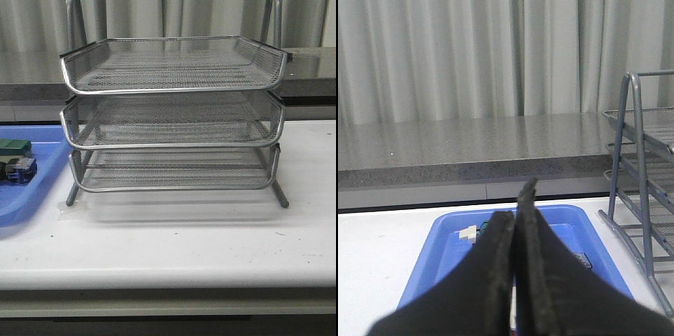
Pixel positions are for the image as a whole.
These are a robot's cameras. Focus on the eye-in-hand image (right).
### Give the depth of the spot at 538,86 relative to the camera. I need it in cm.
125.4 cm

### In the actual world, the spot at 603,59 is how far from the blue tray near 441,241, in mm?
928 mm

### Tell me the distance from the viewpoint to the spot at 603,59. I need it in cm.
120.4 cm

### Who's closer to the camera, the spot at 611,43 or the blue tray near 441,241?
the blue tray near 441,241

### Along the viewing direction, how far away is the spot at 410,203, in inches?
29.6 in

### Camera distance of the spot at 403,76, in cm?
123.5 cm

